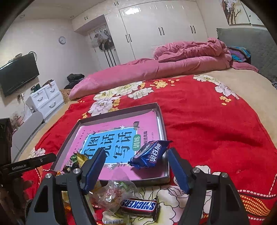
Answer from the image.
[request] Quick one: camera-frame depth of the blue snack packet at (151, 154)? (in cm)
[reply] It's about 16.2 centimeters away.
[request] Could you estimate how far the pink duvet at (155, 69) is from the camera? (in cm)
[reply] Close to 60.3 centimeters.
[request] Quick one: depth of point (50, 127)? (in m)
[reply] It's 0.459 meters away.
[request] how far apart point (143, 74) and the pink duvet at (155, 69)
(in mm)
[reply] That's roughly 84 millimeters.
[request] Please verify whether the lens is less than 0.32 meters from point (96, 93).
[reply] No.
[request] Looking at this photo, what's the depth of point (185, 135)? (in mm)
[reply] 218 millimeters or so.
